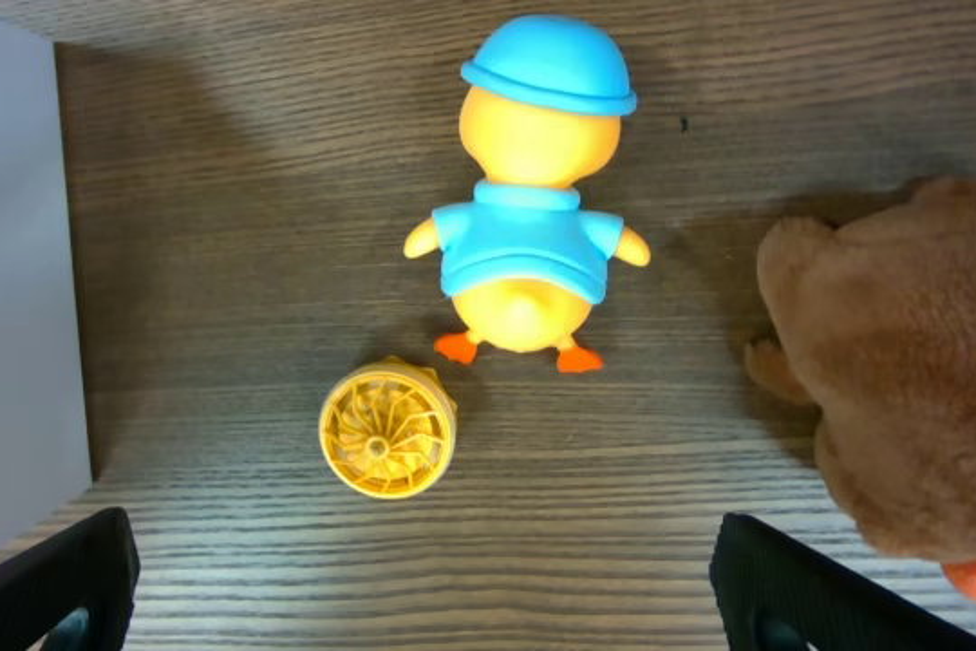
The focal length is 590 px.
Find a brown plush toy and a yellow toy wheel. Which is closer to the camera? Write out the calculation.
Brown plush toy: at (904, 382), depth ≈ 15.0 cm
Yellow toy wheel: at (389, 431), depth ≈ 21.7 cm
Depths: 15.0 < 21.7
Answer: brown plush toy
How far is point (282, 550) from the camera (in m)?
0.259
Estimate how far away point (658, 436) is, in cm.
22.7
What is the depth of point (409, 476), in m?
0.218
